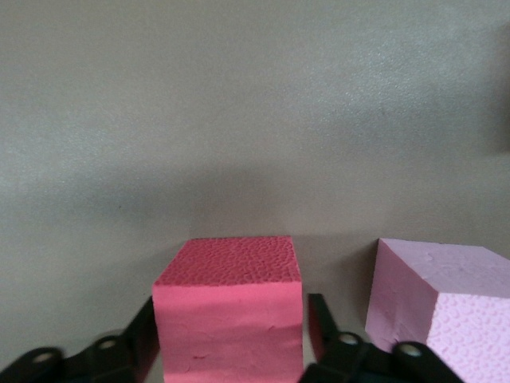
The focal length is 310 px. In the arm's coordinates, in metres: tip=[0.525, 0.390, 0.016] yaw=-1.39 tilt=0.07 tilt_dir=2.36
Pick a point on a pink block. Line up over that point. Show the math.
Pink block: at (227, 299)
Spot straight below the gripper: (236, 305)
Gap right in the picture ≈ 0.002 m
Gap up in the picture ≈ 0.025 m
Picture right, in the arm's axes = (cos(yaw), sin(yaw)) = (cos(-1.39), sin(-1.39)) = (0.180, -0.984)
Picture up, in the arm's axes = (-sin(yaw), cos(yaw)) = (0.984, 0.180)
Move = gap right × picture right + gap up × picture up = 0.002 × (0.180, -0.984) + 0.025 × (0.984, 0.180) = (0.025, 0.003) m
Target = tip + move = (0.525, 0.390) + (0.025, 0.003) = (0.550, 0.393) m
Distance to move = √(0.025² + 0.003²) = 0.025 m
Already lined up (within 0.02 m)? 0.025 ≥ 0.02, so no
